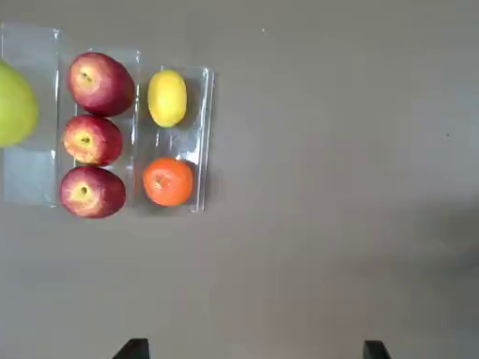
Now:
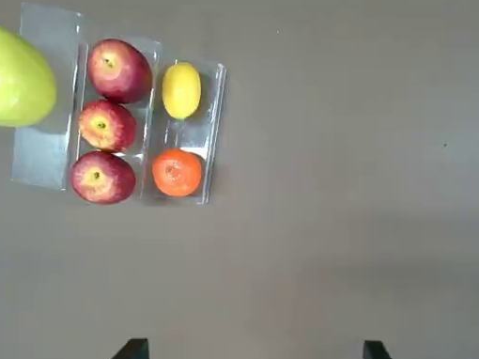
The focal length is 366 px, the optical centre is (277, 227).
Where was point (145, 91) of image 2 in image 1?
[128, 102]
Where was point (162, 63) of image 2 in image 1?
[145, 72]
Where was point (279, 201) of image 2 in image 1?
[275, 205]
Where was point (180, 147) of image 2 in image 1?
[171, 155]
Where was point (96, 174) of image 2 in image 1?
[83, 189]
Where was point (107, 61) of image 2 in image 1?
[85, 76]
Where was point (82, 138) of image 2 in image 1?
[68, 154]
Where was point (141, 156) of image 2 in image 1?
[131, 167]
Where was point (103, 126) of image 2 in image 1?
[87, 141]
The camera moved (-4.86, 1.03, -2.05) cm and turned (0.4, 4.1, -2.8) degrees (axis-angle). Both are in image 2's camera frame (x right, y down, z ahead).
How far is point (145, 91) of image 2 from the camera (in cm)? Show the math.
Match in image 1: (128, 102)
Lens distortion: small
With the camera's turn undone = (128, 102) rotated by (-0.4, -4.1, 2.8) degrees = (103, 93)
Disparity in x = 103 − 145 = -42 px
Pixels from centre = 103 − 277 = -174 px
Depth = (focal length × move right − pixels from centre × move ahead) / disparity = (366 × (-4.86) − (-174) × (-2.05)) / (-42) = (-1778.76 − 356.7) / (-42) = -2135.46 / (-42) = 50.8 cm
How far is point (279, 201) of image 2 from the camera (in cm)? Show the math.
Match in image 1: (275, 205)
Lens distortion: small
With the camera's turn undone = (275, 205) rotated by (-0.4, -4.1, 2.8) degrees = (250, 207)
Disparity in x = 250 − 279 = -29 px
Pixels from centre = 250 − 277 = -27 px
Depth = (focal length × move right − pixels from centre × move ahead) / disparity = (366 × (-4.86) − (-27) × (-2.05)) / (-29) = (-1778.76 − 55.35) / (-29) = -1834.11 / (-29) = 63.2 cm
